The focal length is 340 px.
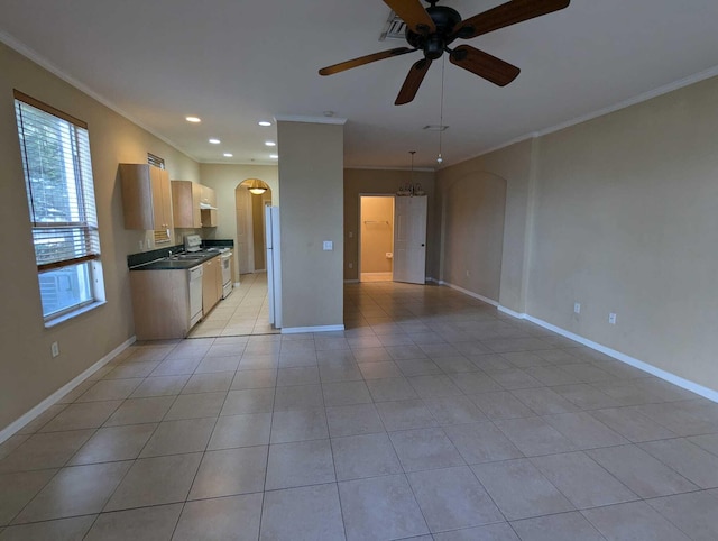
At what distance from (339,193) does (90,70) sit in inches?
100

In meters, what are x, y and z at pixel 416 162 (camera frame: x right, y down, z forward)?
(1.21, -2.26, 7.07)

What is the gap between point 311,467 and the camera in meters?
2.03

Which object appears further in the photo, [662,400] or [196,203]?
[196,203]

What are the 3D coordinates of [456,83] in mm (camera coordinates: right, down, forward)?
(863, -1661, 3006)

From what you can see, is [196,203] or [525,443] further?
[196,203]

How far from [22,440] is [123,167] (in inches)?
110

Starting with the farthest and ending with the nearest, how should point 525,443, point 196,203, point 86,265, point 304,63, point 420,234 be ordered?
point 420,234 > point 196,203 > point 86,265 > point 304,63 > point 525,443

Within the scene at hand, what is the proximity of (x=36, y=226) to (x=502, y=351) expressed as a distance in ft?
14.6

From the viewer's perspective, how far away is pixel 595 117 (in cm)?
378

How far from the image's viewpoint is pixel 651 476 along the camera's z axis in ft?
6.47

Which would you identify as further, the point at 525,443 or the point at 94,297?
the point at 94,297

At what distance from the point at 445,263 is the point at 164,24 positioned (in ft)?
21.9

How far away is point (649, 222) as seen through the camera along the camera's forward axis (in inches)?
128

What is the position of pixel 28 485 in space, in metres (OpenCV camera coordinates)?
(-1.82, 1.19, 1.87)

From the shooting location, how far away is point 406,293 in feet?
22.7

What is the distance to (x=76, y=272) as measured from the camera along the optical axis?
3.14 meters

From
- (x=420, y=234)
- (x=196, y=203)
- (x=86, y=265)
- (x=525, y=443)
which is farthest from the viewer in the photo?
(x=420, y=234)

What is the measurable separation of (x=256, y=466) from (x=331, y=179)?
3.19 m

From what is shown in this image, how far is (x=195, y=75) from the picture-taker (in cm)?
288

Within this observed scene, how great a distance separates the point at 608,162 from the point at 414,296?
377 cm

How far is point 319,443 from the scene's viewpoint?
7.35ft

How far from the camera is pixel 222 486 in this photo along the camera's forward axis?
188cm
